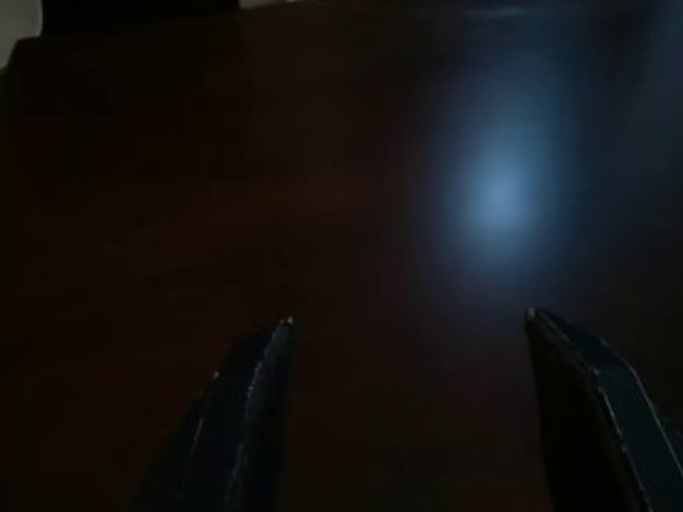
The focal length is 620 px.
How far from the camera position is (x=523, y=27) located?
1.491 ft

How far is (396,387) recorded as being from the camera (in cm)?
20.0

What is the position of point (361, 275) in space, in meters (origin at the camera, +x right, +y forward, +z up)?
(0.009, 0.259, -0.008)

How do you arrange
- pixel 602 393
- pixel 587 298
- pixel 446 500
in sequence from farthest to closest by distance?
pixel 587 298 > pixel 446 500 > pixel 602 393

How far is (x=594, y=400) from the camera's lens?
0.079 m

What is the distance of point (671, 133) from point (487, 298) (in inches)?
6.79

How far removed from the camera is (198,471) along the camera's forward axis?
0.234 ft

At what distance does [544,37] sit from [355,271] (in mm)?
281

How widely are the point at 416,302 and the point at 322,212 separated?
0.252ft

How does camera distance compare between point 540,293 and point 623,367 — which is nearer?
point 623,367

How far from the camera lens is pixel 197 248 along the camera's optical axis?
280 millimetres

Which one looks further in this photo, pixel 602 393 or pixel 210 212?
pixel 210 212

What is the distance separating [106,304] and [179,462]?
0.198m

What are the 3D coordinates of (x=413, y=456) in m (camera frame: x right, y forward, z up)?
(0.020, 0.173, -0.057)

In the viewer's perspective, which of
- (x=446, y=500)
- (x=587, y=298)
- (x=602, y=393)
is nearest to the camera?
(x=602, y=393)

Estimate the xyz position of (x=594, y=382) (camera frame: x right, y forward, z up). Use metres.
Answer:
(0.034, 0.081, -0.017)

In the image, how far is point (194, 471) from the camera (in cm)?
7.2

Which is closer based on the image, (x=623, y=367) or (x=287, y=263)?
(x=623, y=367)

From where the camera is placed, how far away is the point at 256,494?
0.250ft

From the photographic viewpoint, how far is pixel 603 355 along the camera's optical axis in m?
0.087

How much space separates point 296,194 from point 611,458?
248 millimetres

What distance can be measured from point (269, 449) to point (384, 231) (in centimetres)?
20.5

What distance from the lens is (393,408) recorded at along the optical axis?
0.625ft
